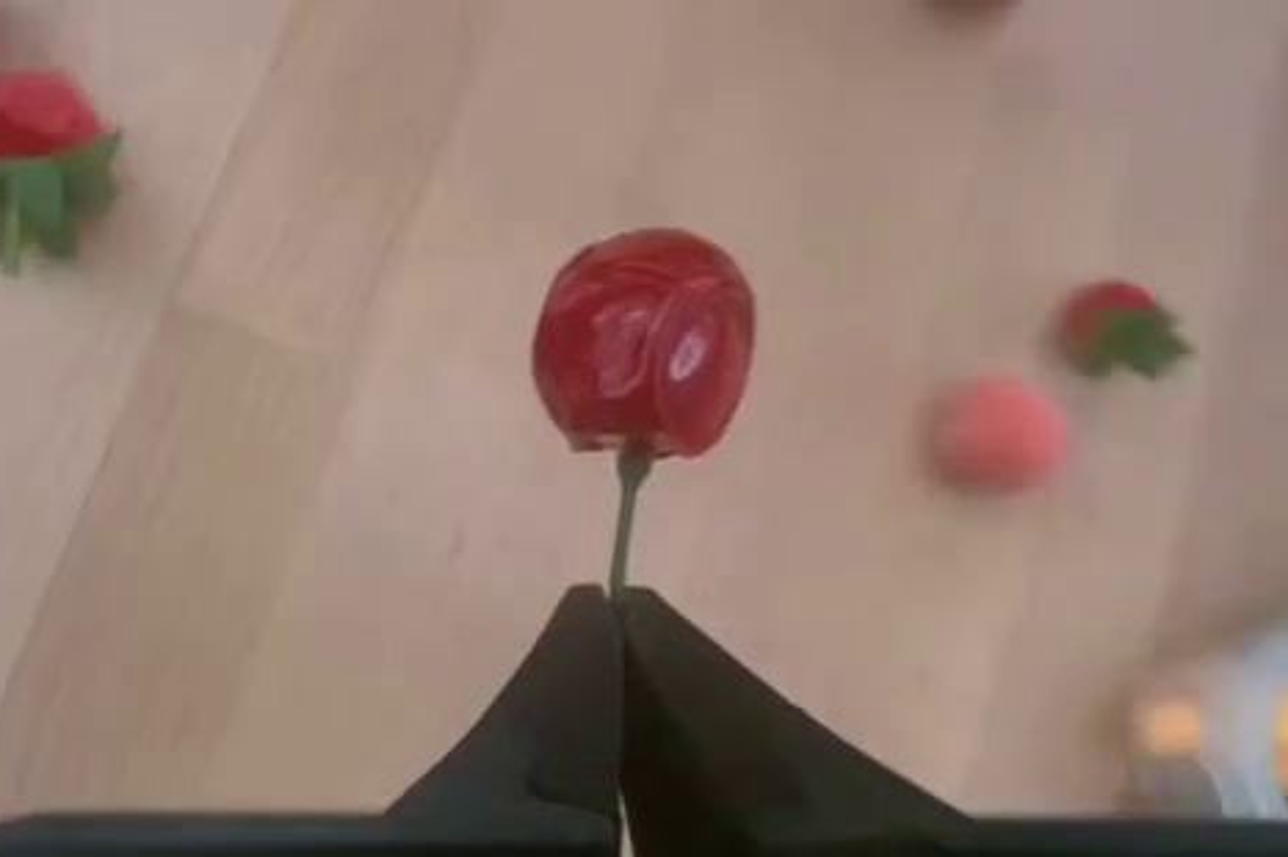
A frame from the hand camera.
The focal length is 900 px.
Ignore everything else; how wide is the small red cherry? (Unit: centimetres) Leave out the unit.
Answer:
2.4
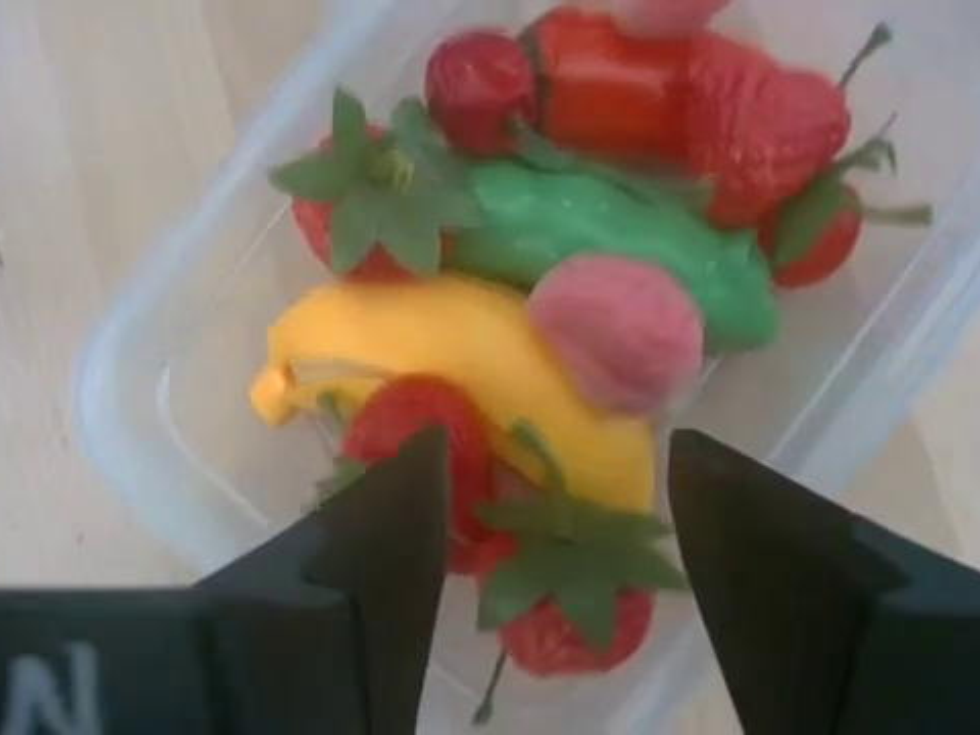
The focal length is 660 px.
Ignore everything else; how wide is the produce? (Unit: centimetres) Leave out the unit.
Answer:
3.2
